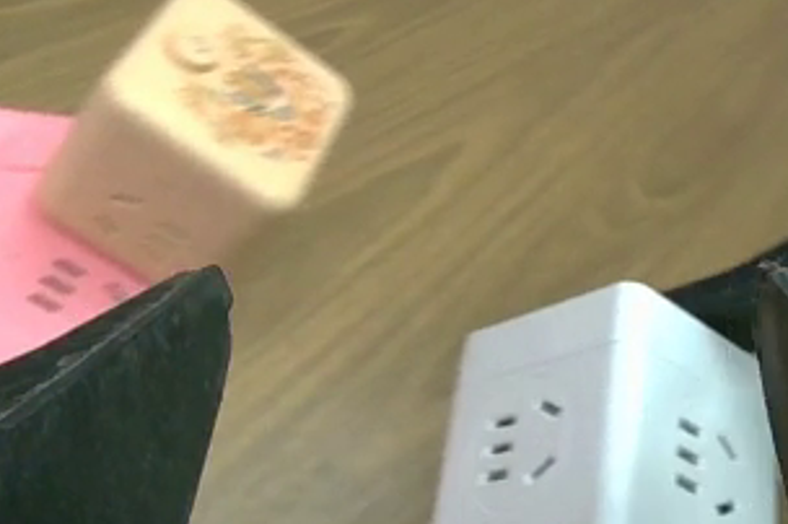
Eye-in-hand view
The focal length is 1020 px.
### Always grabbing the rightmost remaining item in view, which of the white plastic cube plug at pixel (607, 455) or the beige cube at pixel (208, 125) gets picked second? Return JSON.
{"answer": "the beige cube"}

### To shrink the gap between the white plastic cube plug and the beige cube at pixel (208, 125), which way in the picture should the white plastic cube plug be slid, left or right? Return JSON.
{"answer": "left"}

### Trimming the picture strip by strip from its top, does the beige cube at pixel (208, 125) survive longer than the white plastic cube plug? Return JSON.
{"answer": "no"}

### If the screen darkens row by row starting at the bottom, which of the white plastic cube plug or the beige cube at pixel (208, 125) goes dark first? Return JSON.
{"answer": "the white plastic cube plug"}

